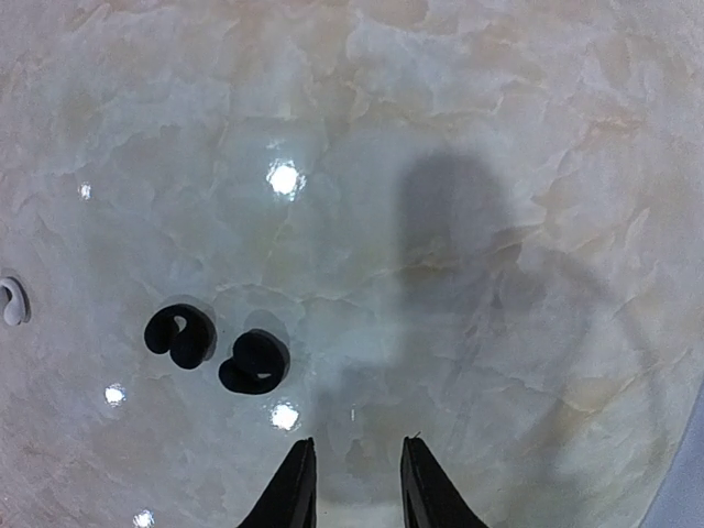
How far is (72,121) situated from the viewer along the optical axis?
0.126m

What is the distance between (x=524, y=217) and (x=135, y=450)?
209mm

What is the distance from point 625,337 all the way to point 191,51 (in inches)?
8.69

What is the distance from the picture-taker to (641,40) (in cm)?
11.4

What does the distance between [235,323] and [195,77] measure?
0.097 metres

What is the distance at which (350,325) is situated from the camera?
5.44 inches

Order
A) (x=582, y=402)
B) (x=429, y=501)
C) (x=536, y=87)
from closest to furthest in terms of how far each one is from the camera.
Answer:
(x=429, y=501) → (x=536, y=87) → (x=582, y=402)

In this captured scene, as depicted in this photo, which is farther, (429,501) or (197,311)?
(197,311)

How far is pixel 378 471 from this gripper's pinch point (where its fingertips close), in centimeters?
7.1

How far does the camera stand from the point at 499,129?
12.5 cm

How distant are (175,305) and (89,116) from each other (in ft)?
0.300

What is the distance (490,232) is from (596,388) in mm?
94

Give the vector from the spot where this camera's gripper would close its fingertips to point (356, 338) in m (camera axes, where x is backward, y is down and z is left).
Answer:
(-0.046, -0.024, 0.000)

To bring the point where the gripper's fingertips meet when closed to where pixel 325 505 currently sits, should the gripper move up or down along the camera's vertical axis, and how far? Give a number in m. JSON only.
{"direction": "down", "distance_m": 0.064}

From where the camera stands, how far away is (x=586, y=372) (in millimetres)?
141

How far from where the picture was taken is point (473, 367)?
0.141 meters

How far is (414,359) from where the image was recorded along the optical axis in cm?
14.0

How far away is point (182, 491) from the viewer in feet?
0.512

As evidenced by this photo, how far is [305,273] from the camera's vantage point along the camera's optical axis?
0.444ft

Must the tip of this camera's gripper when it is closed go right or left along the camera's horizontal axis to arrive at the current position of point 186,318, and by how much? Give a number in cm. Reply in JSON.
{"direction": "left", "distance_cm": 6.6}

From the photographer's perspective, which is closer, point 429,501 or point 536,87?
point 429,501

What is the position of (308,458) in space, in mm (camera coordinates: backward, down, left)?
(-83, 48, 11)

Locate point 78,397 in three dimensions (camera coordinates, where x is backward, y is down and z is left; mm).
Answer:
(-149, 70, 142)

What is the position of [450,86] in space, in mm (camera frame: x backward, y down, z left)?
(-123, -64, -35)

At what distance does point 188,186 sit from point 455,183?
0.099 meters

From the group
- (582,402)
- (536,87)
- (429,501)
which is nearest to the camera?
(429,501)

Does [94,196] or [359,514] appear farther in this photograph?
[359,514]
